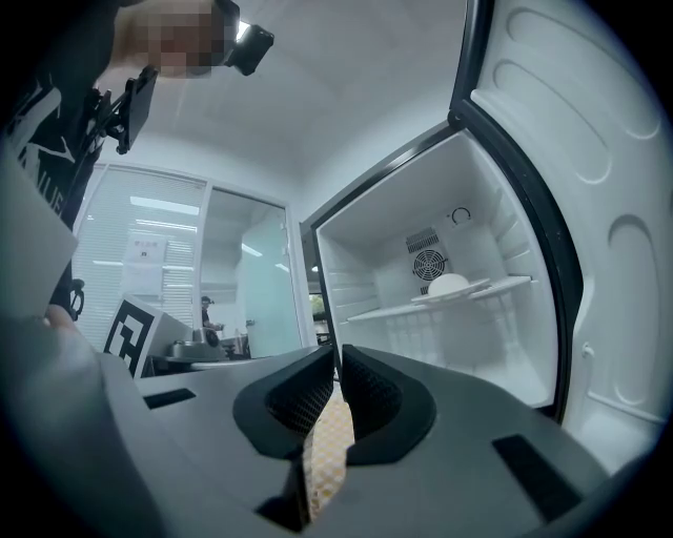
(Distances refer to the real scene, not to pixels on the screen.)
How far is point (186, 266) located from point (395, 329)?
1.448 m

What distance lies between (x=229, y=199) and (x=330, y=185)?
1.132m

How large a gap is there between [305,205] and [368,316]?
1956 mm

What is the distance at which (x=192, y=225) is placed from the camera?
1.068 m

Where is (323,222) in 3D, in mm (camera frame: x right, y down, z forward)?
(-31, -114, 384)

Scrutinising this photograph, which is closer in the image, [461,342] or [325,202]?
[461,342]

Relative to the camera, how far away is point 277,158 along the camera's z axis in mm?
1971

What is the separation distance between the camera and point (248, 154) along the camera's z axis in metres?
1.642

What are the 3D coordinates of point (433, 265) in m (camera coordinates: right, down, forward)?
(0.253, -0.008, 0.375)

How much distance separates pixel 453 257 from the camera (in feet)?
1.123

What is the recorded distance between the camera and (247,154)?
1.631m

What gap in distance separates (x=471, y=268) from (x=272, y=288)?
169.0cm

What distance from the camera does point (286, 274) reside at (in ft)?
5.802

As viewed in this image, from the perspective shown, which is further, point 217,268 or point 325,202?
point 325,202

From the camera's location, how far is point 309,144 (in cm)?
209.7

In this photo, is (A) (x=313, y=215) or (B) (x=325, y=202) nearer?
(B) (x=325, y=202)

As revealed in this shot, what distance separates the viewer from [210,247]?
129.6 cm

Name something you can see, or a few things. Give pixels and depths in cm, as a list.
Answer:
- plate (472, 287): 19.8 cm
